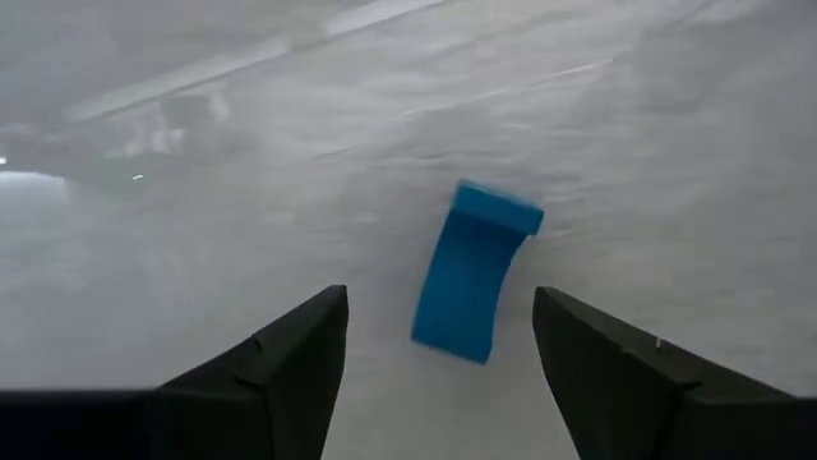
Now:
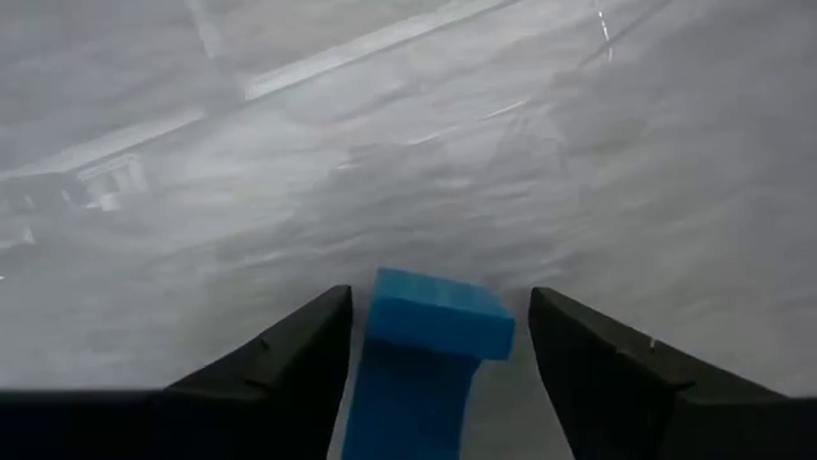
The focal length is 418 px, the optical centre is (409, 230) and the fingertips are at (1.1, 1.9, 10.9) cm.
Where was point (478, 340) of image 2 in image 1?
[519, 219]
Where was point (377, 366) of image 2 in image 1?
[452, 236]
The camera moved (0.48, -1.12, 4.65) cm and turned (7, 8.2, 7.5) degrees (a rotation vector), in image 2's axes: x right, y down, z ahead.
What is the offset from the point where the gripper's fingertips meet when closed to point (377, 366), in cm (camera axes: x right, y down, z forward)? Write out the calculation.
In image 1: (452, 236)
Lens distortion: small
With the camera's turn undone = (452, 236) rotated by (-7, -8.2, -7.5) degrees = (396, 285)
Parallax in y = 285 - 366 = -81 px
Pixels from centre = 285 - 230 = 55 px
Depth = (focal length × move down - pixels from centre × move ahead) / parallax = (418 × (-1.12) - 55 × 4.65) / (-81) = (-468.16 - 255.75) / (-81) = -723.91 / (-81) = 8.9 cm
Right of the camera = (x - centre x) × depth / focal length = (377 - 409) × 8.9 / 418 = -0.7 cm
Down from the camera = (y - centre y) × depth / focal length = (366 - 230) × 8.9 / 418 = 2.9 cm
Offset = (right, down, depth) - fingertips = (-0.7, 2.9, 8.9) - (1.1, 1.9, 10.9) = (-1.8, 1.0, -2.0) cm
Between the fingers? yes
